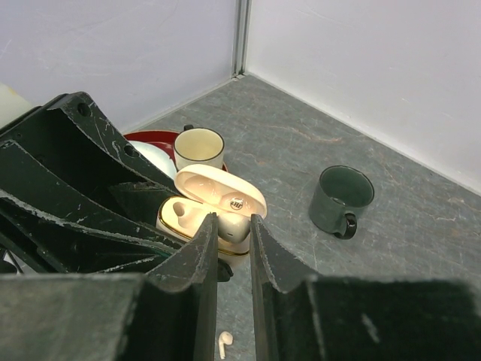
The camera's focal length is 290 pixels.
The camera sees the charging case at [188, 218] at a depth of 15.4 cm.
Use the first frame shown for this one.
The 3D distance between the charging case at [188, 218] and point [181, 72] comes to 69.5 cm.
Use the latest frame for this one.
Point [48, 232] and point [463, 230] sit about 65.4 cm from each other.
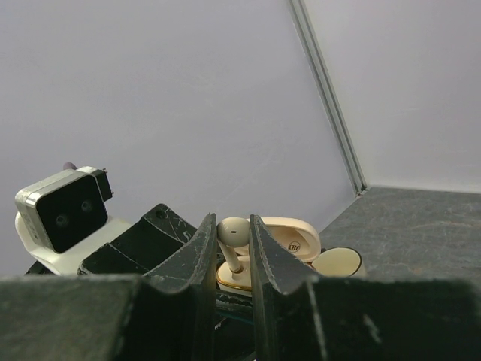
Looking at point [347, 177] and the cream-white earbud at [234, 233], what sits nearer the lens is the cream-white earbud at [234, 233].
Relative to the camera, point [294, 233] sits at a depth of 15.2 cm.
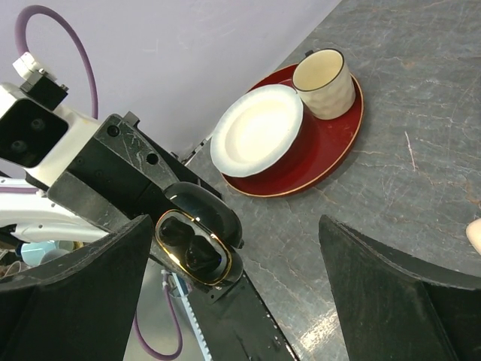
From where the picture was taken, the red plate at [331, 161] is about 48.2 cm away.
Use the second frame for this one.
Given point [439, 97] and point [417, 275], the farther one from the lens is point [439, 97].
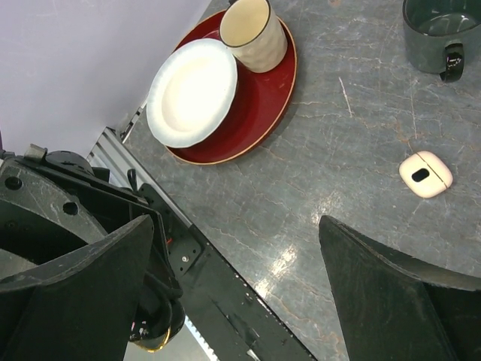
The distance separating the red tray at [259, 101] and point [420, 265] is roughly 44.6 cm.
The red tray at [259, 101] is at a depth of 50.0 cm.
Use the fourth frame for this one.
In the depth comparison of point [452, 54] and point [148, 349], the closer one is point [148, 349].
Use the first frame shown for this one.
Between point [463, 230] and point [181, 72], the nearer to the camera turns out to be point [463, 230].
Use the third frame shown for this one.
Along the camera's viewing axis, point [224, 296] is 48.4 cm out.
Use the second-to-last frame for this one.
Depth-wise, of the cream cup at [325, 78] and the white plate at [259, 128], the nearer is the cream cup.
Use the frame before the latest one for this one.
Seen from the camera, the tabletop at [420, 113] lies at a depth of 43.9 cm.
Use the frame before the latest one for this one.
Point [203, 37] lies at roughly 64.2 cm from the camera.
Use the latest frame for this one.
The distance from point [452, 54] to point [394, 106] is 9.8 cm.
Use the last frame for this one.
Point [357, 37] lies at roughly 44.0 cm from the camera.
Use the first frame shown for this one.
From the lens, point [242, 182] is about 15.8 cm away.
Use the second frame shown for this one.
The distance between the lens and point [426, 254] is 54.3 cm.
